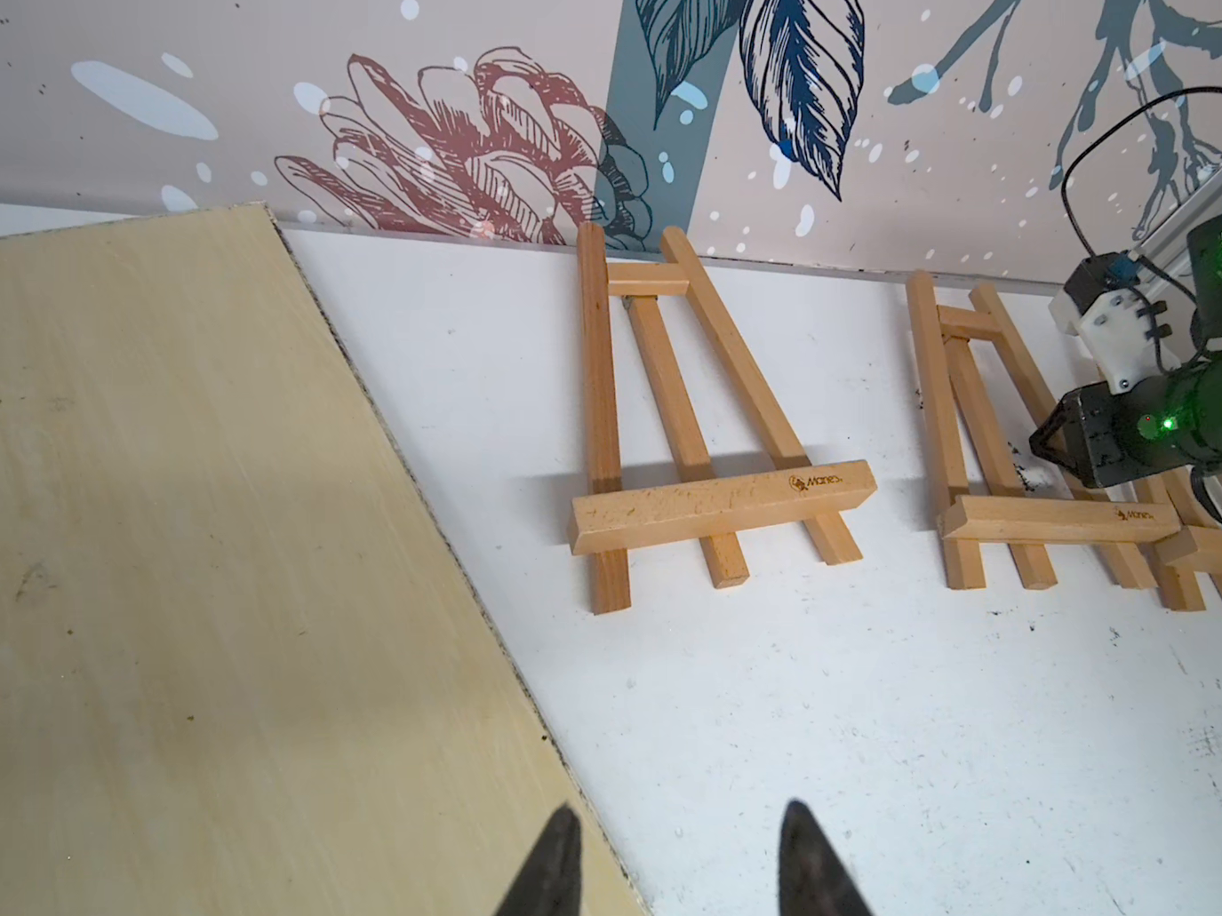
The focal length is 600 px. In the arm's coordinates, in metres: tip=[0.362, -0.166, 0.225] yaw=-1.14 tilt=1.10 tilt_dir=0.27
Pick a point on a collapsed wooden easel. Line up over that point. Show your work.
Collapsed wooden easel: pixel (707, 507)
Where the gripper would land: (531, 899)
Gap right in the image: about 0.068 m
Gap up in the image: about 0.169 m
Image right, in the arm's axes = (cos(yaw), sin(yaw)) = (cos(-1.14), sin(-1.14)) = (0.418, -0.909)
Image up, in the arm's axes = (-sin(yaw), cos(yaw)) = (0.909, 0.418)
Move = gap right * image right + gap up * image up = 0.068 * (0.418, -0.909) + 0.169 * (0.909, 0.418) = (0.182, 0.009) m
Target = tip + move = (0.362, -0.166) + (0.182, 0.009) = (0.544, -0.157) m
Distance to move = sqrt(0.182^2 + 0.009^2) = 0.182 m
Already lined up (within 0.02 m)? 0.182 >= 0.02, so no
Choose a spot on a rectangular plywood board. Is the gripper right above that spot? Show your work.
Rectangular plywood board: pixel (197, 774)
Where the gripper would land: (531, 899)
Gap right in the image: about -0.134 m
Gap up in the image: about 0.036 m
Image right, in the arm's axes = (cos(yaw), sin(yaw)) = (cos(-1.14), sin(-1.14)) = (0.418, -0.909)
Image up, in the arm's axes = (-sin(yaw), cos(yaw)) = (0.909, 0.418)
Move = gap right * image right + gap up * image up = -0.134 * (0.418, -0.909) + 0.036 * (0.909, 0.418) = (-0.023, 0.137) m
Target = tip + move = (0.362, -0.166) + (-0.023, 0.137) = (0.339, -0.029) m
Distance to move = sqrt((-0.023)^2 + 0.137^2) = 0.139 m
Lined up (within 0.02 m)? 0.139 >= 0.02, so no
